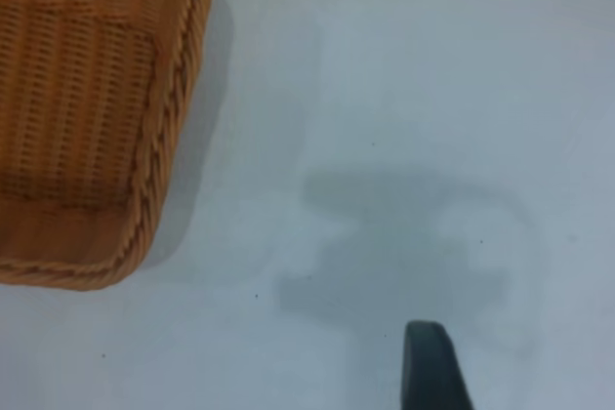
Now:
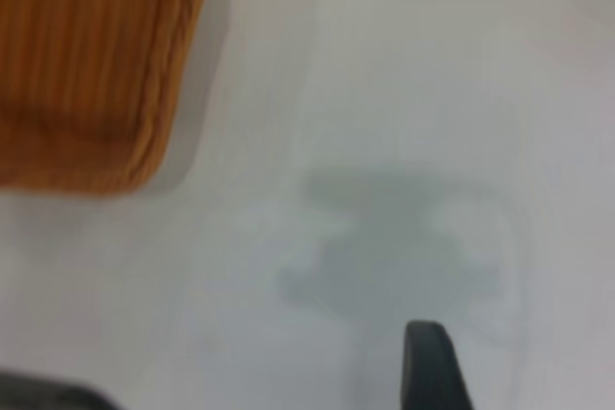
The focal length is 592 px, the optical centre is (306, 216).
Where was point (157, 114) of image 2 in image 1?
[149, 196]
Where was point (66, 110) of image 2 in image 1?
[52, 179]
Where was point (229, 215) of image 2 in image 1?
[228, 287]
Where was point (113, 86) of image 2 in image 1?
[103, 153]
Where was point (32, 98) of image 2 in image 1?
[16, 166]
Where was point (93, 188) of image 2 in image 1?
[78, 278]
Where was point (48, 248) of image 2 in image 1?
[32, 326]
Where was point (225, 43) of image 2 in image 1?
[222, 104]
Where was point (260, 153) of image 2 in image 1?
[260, 220]
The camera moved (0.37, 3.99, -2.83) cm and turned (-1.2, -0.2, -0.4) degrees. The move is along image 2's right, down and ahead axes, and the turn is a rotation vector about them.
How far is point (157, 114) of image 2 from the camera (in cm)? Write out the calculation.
Same point in image 1: (149, 196)
Lens distortion: small
Without the rotation = (149, 196) rotated by (1.2, 0.2, 0.4) degrees = (151, 183)
Parallax in y = 183 - 114 = 69 px
Pixels from centre = 183 - 216 = -33 px
Depth = (focal length × move down - pixels from centre × move ahead) / parallax = (592 × 3.99 - (-33) × (-2.83)) / 69 = (2362.08 - 93.39) / 69 = 2268.69 / 69 = 32.9 cm
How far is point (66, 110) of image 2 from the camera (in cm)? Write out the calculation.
Same point in image 1: (52, 179)
Lens distortion: small
Without the rotation = (52, 179) rotated by (1.2, 0.2, 0.4) degrees = (54, 165)
Parallax in y = 165 - 110 = 55 px
Pixels from centre = 165 - 216 = -51 px
Depth = (focal length × move down - pixels from centre × move ahead) / parallax = (592 × 3.99 - (-51) × (-2.83)) / 55 = (2362.08 - 144.33) / 55 = 2217.75 / 55 = 40.3 cm
